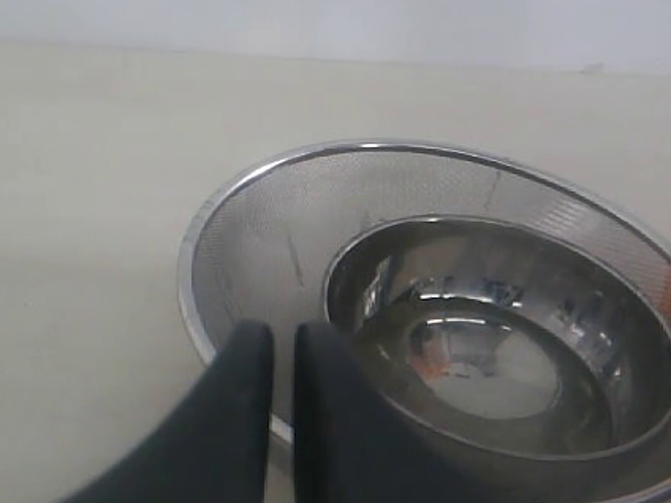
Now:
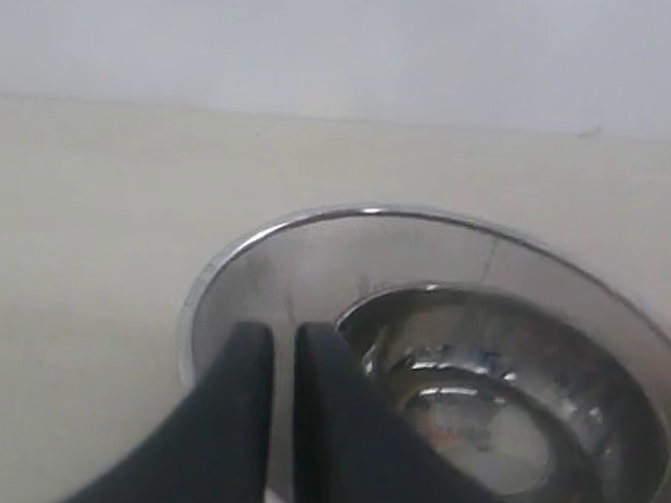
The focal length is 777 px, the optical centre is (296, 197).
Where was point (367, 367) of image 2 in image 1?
[371, 299]
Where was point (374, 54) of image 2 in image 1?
out of view
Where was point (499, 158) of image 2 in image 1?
[500, 94]
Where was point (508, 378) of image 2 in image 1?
[514, 306]
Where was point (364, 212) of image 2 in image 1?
[364, 148]
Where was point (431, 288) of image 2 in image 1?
[433, 221]
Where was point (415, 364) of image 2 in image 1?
[419, 295]
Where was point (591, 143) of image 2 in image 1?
[593, 76]
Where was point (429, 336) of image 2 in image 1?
[432, 267]
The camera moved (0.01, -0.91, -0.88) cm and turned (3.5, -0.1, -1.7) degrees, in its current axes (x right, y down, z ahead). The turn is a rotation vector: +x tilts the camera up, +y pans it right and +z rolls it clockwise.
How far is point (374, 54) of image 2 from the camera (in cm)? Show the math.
In image 1: out of view, so can't triangulate
Depth by eye ≈ 67.7 cm
